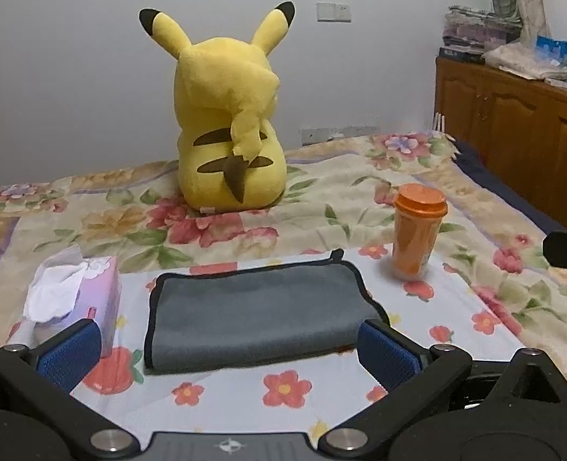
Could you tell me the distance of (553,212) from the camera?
4.326ft

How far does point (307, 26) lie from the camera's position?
166.9 cm

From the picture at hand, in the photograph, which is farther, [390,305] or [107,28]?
[107,28]

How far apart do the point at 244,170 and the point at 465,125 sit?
4.864ft

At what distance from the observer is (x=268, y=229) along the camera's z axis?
77.3 centimetres

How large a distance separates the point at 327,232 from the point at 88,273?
0.443 metres

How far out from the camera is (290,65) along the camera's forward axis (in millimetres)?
1742

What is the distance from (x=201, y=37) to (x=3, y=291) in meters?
1.403

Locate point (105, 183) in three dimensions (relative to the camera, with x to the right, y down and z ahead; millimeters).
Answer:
(-464, -125, 970)

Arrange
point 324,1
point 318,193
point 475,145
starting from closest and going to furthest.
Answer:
point 318,193 → point 324,1 → point 475,145

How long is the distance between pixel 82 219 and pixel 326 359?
638 millimetres

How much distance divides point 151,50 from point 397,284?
1.464 m

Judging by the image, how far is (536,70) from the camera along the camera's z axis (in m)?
1.292

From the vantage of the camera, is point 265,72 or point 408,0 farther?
point 408,0

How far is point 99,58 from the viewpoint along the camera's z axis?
147.7 cm

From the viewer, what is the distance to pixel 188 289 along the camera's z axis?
1.842 ft

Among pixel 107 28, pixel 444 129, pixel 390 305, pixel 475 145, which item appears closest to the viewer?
pixel 390 305

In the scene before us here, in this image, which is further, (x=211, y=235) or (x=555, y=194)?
(x=555, y=194)

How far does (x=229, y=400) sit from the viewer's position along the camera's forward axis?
15.89 inches

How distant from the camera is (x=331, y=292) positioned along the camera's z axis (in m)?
0.559

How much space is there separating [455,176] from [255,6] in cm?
115.6

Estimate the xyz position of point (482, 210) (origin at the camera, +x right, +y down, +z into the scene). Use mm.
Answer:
(472, -47, 857)

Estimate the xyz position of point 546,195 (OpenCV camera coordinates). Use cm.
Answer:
(107.0, -13.6, 135.0)
